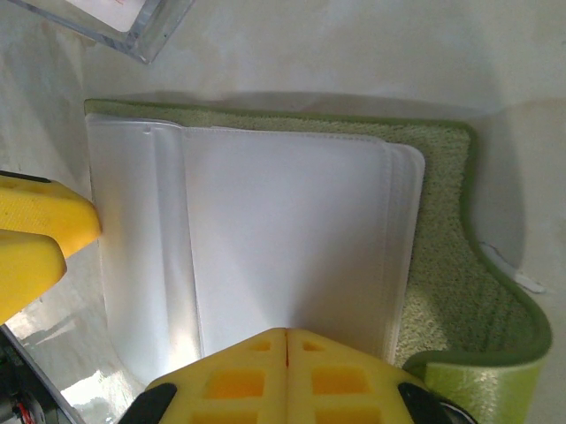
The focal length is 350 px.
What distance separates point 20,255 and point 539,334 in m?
0.136

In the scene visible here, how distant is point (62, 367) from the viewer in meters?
0.276

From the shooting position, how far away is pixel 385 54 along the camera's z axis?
7.2 cm

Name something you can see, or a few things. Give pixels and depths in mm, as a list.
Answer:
- sleeves (283, 230): 93 mm

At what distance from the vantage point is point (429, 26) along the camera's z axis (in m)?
0.066

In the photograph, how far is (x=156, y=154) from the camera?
0.380 feet

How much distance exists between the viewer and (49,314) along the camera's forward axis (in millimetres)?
266

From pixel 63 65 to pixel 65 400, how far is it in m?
0.275

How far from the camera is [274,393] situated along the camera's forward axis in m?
0.061

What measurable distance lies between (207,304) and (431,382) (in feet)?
0.249

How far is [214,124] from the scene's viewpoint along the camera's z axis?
0.107 metres

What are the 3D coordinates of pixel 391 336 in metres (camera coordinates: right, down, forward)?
(0.026, 0.029, 0.083)

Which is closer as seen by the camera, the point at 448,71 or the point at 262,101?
the point at 448,71

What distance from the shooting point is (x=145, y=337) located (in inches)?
5.98

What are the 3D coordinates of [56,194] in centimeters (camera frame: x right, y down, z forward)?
(-9.7, -0.9, 14.7)

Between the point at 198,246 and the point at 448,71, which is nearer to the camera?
the point at 448,71

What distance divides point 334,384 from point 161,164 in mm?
86
